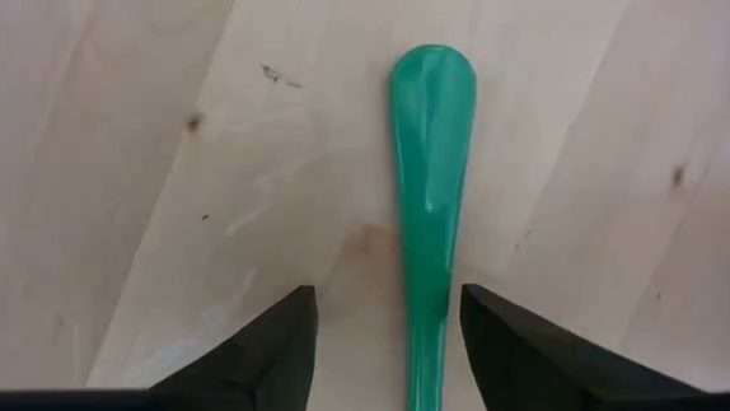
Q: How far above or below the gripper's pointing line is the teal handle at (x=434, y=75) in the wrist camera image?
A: 56 mm up
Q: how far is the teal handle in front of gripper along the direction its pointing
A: ~6 mm
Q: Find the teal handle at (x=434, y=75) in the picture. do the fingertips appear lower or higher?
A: lower
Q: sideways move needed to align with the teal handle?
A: 10 mm to the right
